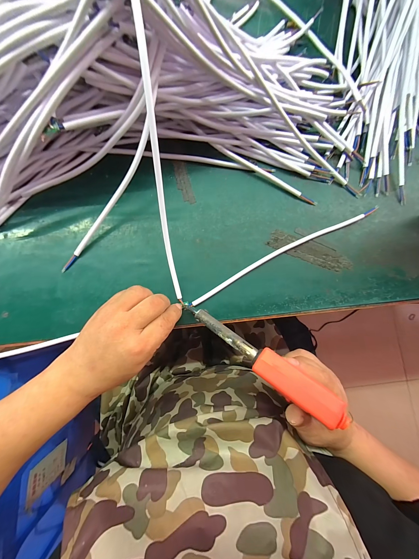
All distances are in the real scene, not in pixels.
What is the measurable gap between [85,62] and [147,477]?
0.40 metres

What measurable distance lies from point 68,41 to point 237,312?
0.30m

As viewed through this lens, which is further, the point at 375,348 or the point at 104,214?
the point at 375,348

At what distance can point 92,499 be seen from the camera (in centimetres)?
19.2

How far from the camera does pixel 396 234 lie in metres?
0.31

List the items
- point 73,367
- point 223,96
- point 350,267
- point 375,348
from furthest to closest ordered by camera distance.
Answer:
point 375,348 → point 350,267 → point 223,96 → point 73,367

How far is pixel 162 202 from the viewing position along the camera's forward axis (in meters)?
0.22

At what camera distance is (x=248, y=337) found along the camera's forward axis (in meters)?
0.42

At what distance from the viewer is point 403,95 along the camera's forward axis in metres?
0.31

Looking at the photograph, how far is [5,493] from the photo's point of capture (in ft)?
1.01

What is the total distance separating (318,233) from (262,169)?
4.81 inches

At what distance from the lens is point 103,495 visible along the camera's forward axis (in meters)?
0.20

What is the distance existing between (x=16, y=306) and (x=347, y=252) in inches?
17.55

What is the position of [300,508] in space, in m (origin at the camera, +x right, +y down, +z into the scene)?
(0.077, 0.193, 0.178)

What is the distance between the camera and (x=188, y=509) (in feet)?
0.61

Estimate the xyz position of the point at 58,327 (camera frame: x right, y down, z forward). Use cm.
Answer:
(-18.7, 5.9, 26.3)

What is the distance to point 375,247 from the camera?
304 millimetres

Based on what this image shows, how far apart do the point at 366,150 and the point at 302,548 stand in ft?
1.50

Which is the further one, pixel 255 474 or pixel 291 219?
pixel 291 219

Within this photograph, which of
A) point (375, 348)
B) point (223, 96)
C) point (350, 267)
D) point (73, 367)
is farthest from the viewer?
point (375, 348)

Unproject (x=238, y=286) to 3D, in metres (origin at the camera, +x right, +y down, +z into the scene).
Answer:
(0.038, 0.009, 0.282)

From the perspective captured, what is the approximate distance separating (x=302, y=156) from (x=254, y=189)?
89 millimetres

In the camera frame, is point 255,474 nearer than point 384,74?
Yes
